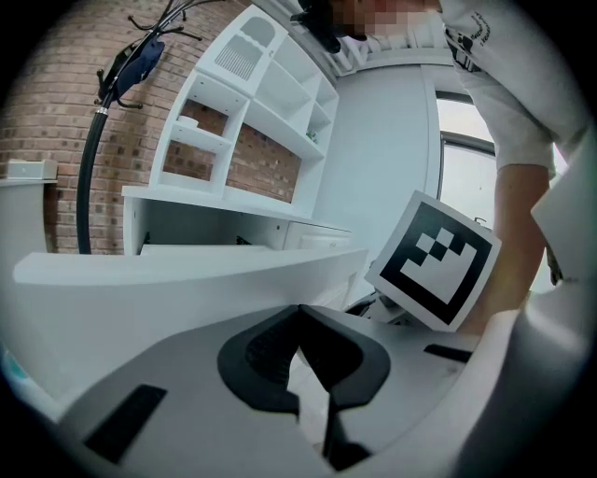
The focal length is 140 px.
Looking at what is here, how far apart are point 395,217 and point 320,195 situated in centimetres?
75.1

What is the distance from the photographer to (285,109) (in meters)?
0.884

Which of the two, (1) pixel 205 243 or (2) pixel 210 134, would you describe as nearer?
(2) pixel 210 134

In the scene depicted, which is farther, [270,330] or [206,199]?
[206,199]

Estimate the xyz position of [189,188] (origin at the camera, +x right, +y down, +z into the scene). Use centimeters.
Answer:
(-56.8, -25.8, 61.5)

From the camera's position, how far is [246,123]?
2.432 feet

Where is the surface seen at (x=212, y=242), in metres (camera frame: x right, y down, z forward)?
(-0.557, 0.033, 0.837)

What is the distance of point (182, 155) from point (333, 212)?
1.257 meters

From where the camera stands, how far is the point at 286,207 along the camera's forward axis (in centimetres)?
121.8

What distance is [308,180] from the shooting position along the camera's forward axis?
115.1 centimetres

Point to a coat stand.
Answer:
(111, 84)

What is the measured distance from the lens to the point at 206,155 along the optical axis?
2.273 feet

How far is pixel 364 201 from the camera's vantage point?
116.4 cm

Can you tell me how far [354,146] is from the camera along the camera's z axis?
1.201m

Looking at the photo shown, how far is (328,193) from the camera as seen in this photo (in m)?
1.374

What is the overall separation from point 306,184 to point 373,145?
751 millimetres

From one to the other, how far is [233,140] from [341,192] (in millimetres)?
1038

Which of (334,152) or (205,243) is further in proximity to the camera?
(334,152)
